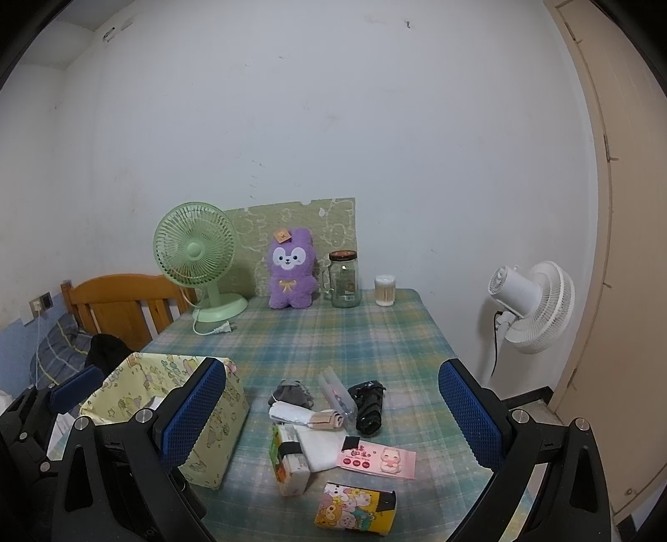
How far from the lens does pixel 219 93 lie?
62.0 cm

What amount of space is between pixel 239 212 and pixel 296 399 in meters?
0.592

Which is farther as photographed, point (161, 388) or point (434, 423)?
point (161, 388)

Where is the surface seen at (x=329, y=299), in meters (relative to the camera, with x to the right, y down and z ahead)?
(-0.010, 0.081, 0.746)

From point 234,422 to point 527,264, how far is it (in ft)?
3.231

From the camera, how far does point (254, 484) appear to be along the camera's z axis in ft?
0.694

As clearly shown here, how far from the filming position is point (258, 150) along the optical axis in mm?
680

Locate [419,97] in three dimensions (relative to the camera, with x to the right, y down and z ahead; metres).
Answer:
(0.259, -0.528, 0.620)

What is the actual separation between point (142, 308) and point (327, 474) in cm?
97.9

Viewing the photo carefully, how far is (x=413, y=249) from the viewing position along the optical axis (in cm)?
75.0

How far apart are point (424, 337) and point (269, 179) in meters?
0.589

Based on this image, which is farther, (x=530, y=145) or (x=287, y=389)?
(x=530, y=145)

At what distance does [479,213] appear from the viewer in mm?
710

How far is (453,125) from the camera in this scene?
0.640 m

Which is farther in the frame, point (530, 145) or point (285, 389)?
point (530, 145)

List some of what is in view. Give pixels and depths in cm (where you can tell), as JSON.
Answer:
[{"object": "cartoon tissue pack", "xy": [354, 507], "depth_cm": 16.7}, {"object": "black folded umbrella", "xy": [369, 404], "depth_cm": 27.6}, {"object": "green tissue pack", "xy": [287, 460], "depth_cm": 20.3}, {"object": "yellow cartoon-print fabric box", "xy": [235, 409], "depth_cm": 28.8}, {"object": "clear case", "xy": [334, 395]}, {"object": "pink wipes pack", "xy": [377, 456], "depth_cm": 23.3}]

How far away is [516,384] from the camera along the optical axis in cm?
89.7

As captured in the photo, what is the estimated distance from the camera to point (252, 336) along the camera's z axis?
55.7 centimetres
